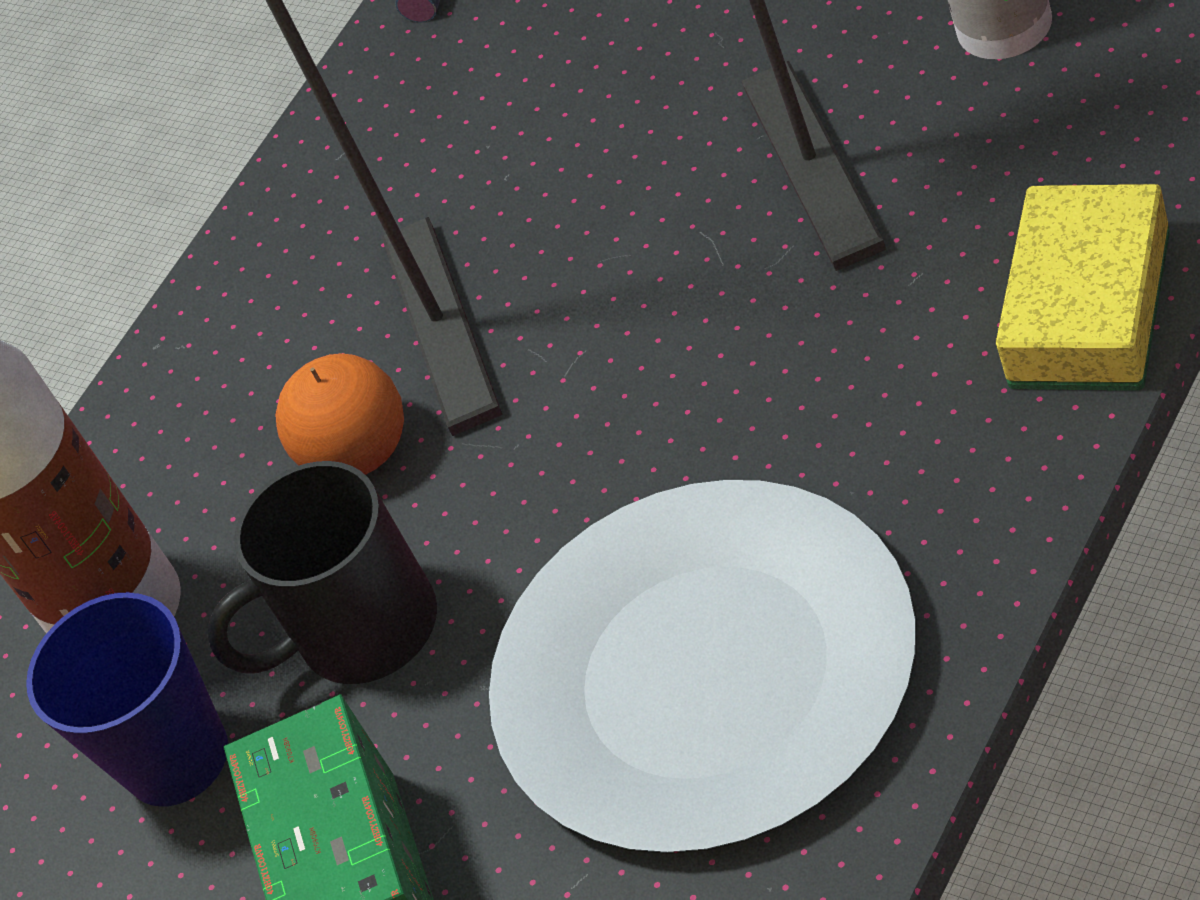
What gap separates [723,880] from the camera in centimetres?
135.7

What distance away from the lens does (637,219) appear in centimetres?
163.7

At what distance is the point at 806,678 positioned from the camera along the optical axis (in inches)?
55.44

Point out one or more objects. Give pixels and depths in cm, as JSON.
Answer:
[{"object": "plate", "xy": [702, 665], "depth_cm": 143.1}, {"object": "cup", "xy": [113, 680], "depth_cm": 148.3}]

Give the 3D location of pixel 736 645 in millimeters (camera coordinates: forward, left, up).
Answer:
(1432, -68, -97)

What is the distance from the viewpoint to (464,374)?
5.204 feet

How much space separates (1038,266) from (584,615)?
29.5 centimetres

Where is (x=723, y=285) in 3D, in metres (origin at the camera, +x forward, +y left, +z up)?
(1.587, -0.068, 0.091)

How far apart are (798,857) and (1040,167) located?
17.17 inches

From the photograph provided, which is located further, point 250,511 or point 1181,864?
point 1181,864

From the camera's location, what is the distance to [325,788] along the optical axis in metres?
1.360

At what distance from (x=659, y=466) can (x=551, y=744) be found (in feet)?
0.590

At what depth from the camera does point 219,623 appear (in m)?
1.447

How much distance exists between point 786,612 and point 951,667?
9.2cm

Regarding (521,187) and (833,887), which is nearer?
(833,887)

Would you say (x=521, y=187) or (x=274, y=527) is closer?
(x=274, y=527)

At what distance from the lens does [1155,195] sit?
58.56 inches

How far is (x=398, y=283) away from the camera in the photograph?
5.400 ft
